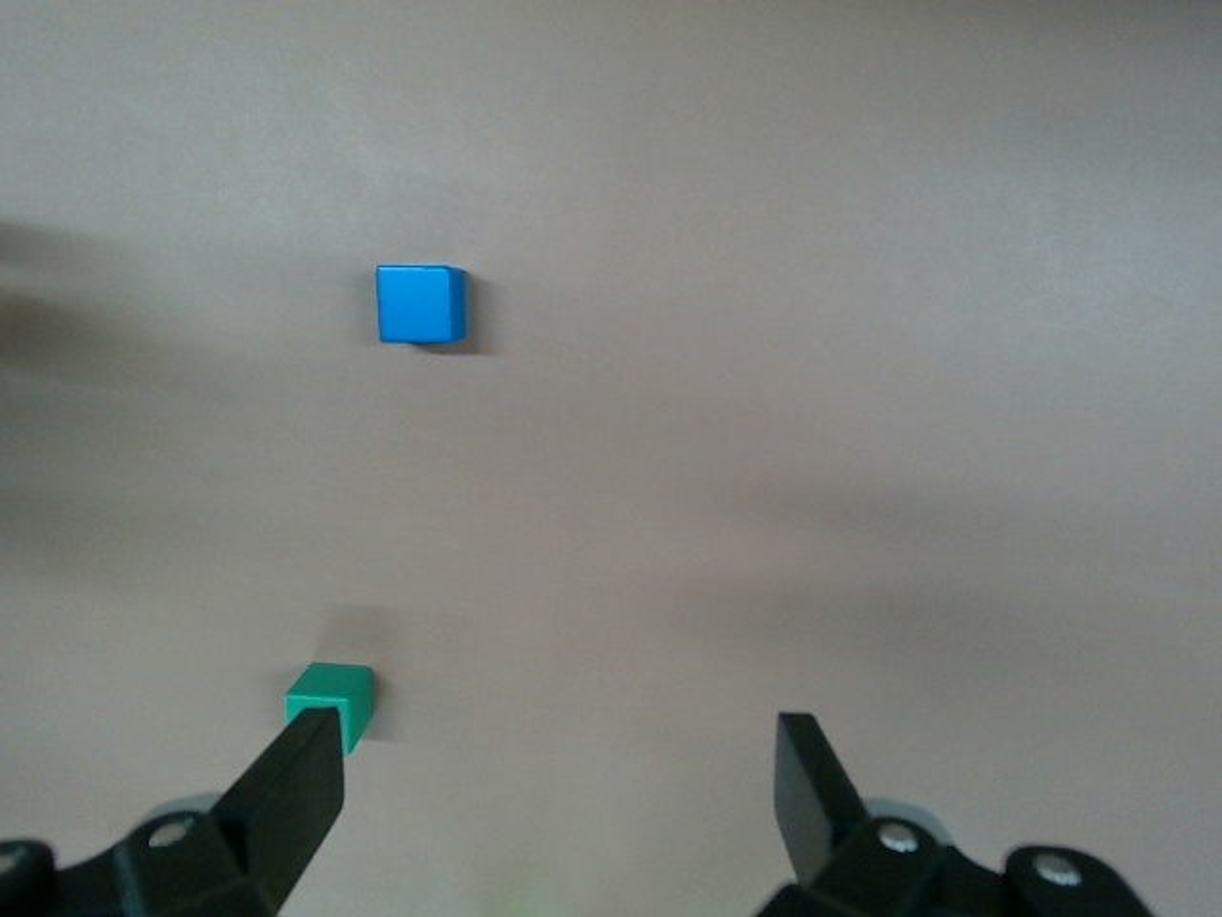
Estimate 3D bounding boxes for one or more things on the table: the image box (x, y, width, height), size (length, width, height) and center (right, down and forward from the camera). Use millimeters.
1. blue cube: [376, 266, 90, 78]; [52, 47, 49]; [-126, -105, 507] mm

